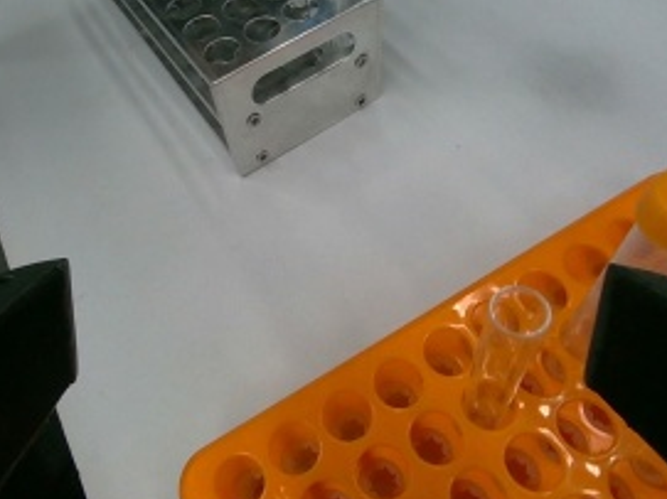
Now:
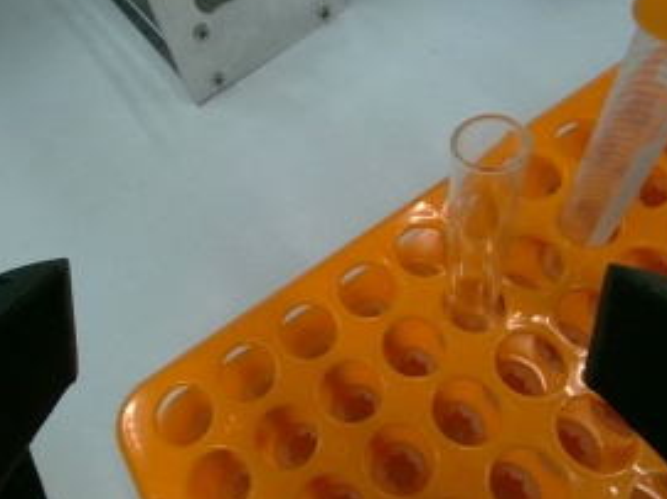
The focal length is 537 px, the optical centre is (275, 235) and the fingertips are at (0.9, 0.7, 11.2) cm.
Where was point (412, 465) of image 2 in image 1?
out of view
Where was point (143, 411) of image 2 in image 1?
[204, 476]
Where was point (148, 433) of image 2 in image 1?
[208, 496]
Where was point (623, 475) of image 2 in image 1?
out of view
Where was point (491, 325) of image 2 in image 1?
[502, 425]
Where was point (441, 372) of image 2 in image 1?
[459, 463]
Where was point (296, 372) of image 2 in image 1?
[336, 453]
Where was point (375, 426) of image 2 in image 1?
out of view
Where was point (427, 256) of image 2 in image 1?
[451, 353]
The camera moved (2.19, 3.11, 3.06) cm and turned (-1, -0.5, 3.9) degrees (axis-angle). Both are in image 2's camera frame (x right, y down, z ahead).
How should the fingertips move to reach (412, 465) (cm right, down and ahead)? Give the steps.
Match in image 1: out of view, so can't triangulate
Depth ~ 14.8 cm
Right of the camera = (x - centre x) * depth / focal length = (412 - 275) * 14.8 / 537 = 3.8 cm
Down from the camera = (y - centre y) * depth / focal length = (465 - 235) * 14.8 / 537 = 6.3 cm
Offset = (right, down, depth) - fingertips = (3.8, 6.3, 14.8) - (0.9, 0.7, 11.2) = (2.9, 5.6, 3.6) cm
Between the fingers? no
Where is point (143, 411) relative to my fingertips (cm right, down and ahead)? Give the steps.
Match in image 1: (204, 476)
Lens distortion: small
With the camera's turn undone = (204, 476) rotated by (1, 0.5, -3.9) degrees = (225, 469)
Disparity in x = 225 - 143 = 82 px
Pixels from centre = 225 - 275 = -50 px
Depth = (focal length * move right - pixels from centre * move ahead) / disparity = (537 * 2.19 - (-50) * 3.06) / 82 = (1176.03 - (-153)) / 82 = 1329.03 / 82 = 16.2 cm
Right of the camera = (x - centre x) * depth / focal length = (143 - 275) * 16.2 / 537 = -4.0 cm
Down from the camera = (y - centre y) * depth / focal length = (411 - 235) * 16.2 / 537 = 5.3 cm
Offset = (right, down, depth) - fingertips = (-4.0, 5.3, 16.2) - (0.9, 0.7, 11.2) = (-4.9, 4.6, 5.0) cm
Between the fingers? no
